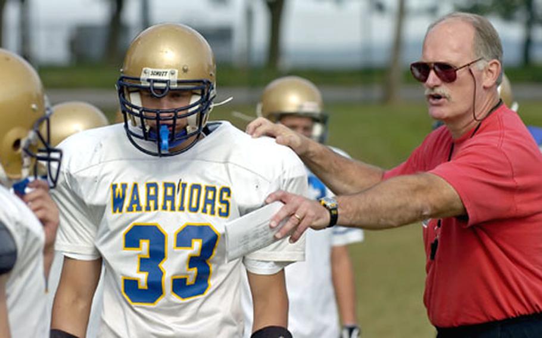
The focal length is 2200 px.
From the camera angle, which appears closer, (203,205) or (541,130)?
(203,205)

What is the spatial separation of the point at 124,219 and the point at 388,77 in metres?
40.6

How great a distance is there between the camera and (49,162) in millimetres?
7121

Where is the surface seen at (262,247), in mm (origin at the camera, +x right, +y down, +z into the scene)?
(-27, 247, 6937)

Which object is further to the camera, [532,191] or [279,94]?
[279,94]

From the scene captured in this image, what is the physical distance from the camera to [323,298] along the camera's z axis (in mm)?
12164

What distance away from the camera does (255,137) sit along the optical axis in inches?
306

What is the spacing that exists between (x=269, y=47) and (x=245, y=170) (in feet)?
163

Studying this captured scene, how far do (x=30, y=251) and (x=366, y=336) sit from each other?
39.8 ft

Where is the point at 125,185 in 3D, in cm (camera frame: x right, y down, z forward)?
(-49, 6, 750)

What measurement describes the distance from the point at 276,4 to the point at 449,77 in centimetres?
4807

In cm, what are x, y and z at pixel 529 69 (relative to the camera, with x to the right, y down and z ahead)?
(679, -262, 5794)

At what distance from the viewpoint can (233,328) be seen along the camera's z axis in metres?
7.59

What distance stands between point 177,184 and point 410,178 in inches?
33.4

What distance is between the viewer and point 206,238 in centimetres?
737

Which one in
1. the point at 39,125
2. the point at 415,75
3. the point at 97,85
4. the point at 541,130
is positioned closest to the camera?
the point at 39,125

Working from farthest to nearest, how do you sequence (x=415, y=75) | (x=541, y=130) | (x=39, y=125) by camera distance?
(x=541, y=130) > (x=415, y=75) > (x=39, y=125)

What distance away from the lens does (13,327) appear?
5672 millimetres

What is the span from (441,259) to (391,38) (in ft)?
139

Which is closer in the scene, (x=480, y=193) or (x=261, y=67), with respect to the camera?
(x=480, y=193)

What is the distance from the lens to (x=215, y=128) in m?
7.93

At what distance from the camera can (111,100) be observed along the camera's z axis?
43562 mm

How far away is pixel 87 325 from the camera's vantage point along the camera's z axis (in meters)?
8.09
